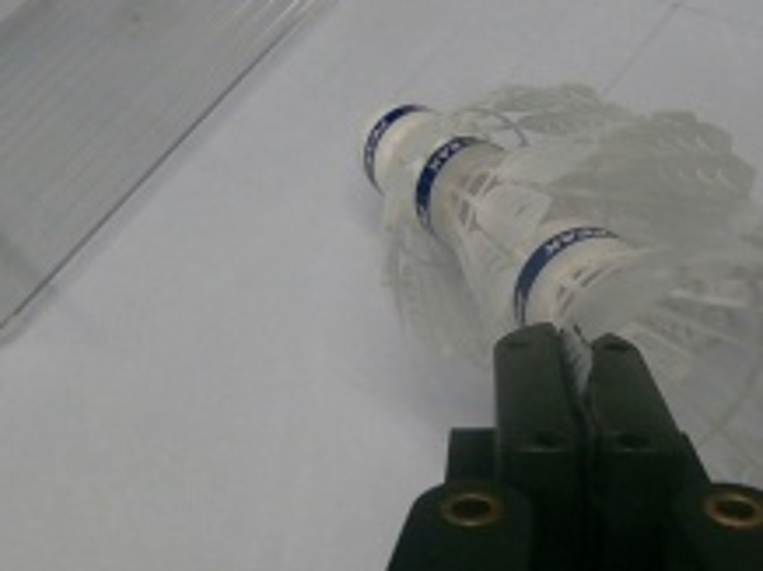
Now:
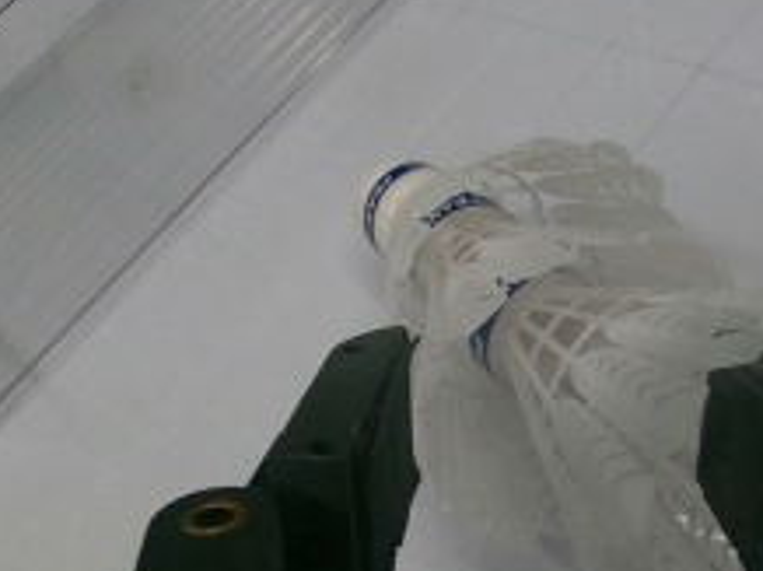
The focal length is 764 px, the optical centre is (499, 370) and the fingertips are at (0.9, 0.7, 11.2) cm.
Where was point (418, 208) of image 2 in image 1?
[414, 154]
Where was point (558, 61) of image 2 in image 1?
out of view
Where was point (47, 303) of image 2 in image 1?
[59, 221]
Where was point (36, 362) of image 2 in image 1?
[52, 276]
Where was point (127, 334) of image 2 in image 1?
[138, 250]
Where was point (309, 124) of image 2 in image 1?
[307, 56]
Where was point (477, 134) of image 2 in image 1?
[467, 70]
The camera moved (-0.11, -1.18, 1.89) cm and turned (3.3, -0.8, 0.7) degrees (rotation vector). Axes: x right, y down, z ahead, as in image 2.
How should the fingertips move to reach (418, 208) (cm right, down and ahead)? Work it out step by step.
In image 1: (414, 154)
Lens distortion: small
Without the rotation = (414, 154) rotated by (-3.3, 0.8, -0.7) degrees = (424, 202)
Shift in x = 424 − 418 = 6 px, too small to triangulate
Estimated depth ≈ 16.7 cm
Right of the camera = (x − centre x) × depth / focal length = (418 − 499) × 16.7 / 764 = -1.8 cm
Down from the camera = (y − centre y) × depth / focal length = (208 − 370) × 16.7 / 764 = -3.5 cm
Offset = (right, down, depth) − fingertips = (-1.8, -3.5, 16.7) − (0.9, 0.7, 11.2) = (-2.7, -4.2, 5.5) cm
Between the fingers? no
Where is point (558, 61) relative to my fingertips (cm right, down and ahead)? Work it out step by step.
In image 1: out of view, so can't triangulate
Estimated depth ≈ 22.0 cm
Right of the camera = (x − centre x) × depth / focal length = (558 − 499) × 22.0 / 764 = 1.7 cm
Down from the camera = (y − centre y) × depth / focal length = (61 − 370) × 22.0 / 764 = -8.9 cm
Offset = (right, down, depth) − fingertips = (1.7, -8.9, 22.0) − (0.9, 0.7, 11.2) = (0.8, -9.6, 10.8) cm
Between the fingers? no
